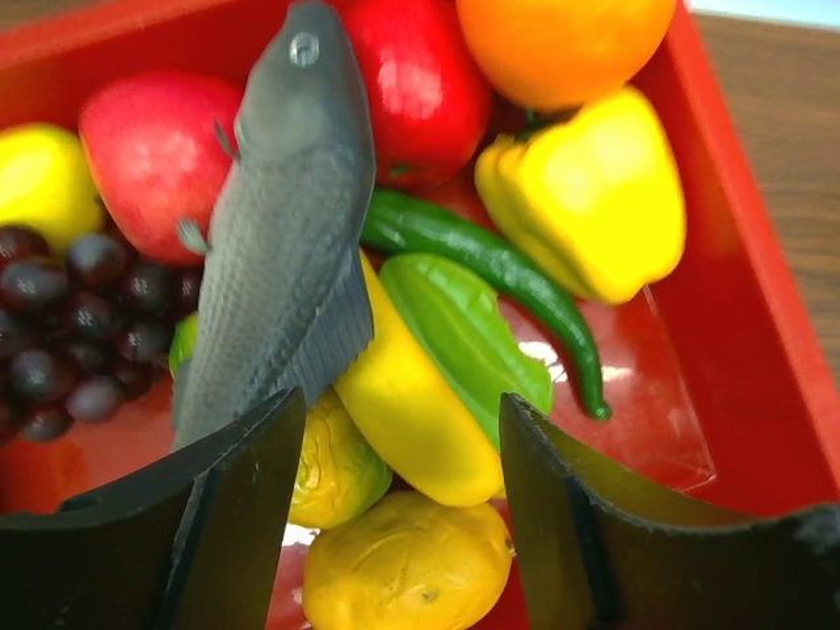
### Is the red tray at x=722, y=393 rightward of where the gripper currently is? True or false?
True.

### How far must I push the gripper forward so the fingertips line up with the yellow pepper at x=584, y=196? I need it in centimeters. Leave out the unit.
8.9

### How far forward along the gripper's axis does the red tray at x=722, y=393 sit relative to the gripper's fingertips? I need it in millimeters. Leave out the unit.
50

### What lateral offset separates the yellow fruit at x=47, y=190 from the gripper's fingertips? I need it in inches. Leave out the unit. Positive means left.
5.6

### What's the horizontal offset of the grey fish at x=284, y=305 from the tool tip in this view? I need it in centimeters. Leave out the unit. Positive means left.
3.9

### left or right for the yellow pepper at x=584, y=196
right

